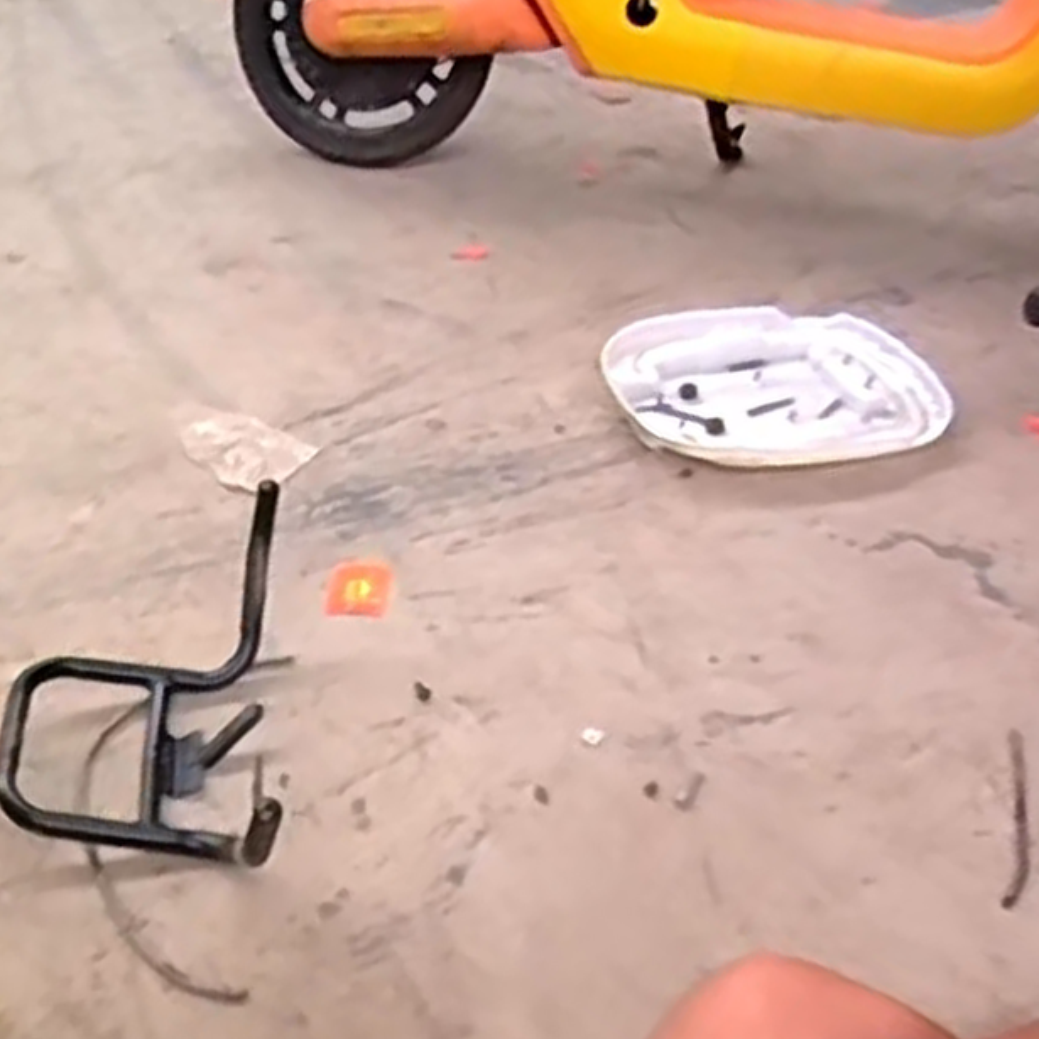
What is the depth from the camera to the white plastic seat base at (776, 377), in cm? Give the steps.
Edges: (611, 397), (939, 377)
Actual size across the line of sight ≈ 36.0 cm
Size in the image = sqrt((939 - 611)^2 + (397 - 377)^2) = 329 px
Focal length ≈ 1280 px
Depth = focal length * actual size / size in the image = 1280 * 36.0 / 329 = 140.1 cm
